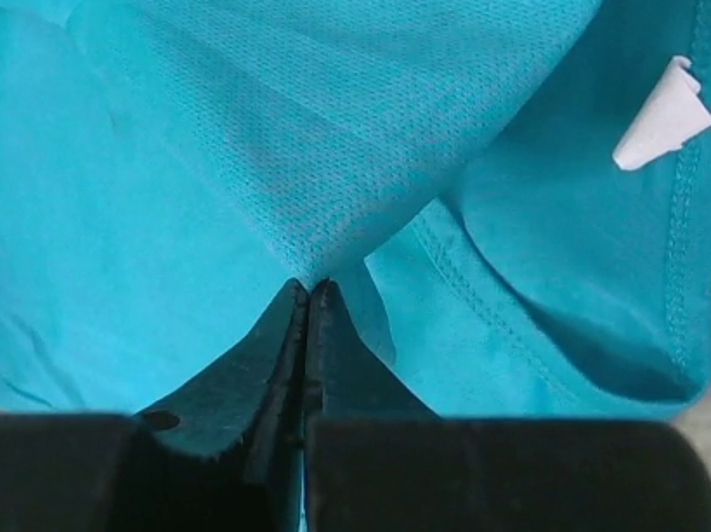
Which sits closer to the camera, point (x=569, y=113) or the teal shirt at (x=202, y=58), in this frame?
The teal shirt at (x=202, y=58).

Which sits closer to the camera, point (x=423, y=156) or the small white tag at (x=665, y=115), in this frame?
Point (x=423, y=156).

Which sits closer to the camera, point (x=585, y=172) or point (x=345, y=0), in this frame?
Point (x=345, y=0).

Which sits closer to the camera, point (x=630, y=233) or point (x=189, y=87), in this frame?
Point (x=189, y=87).

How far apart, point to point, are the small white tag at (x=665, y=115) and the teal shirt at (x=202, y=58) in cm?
12.1 centimetres.

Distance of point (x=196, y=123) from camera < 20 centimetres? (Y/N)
Y.

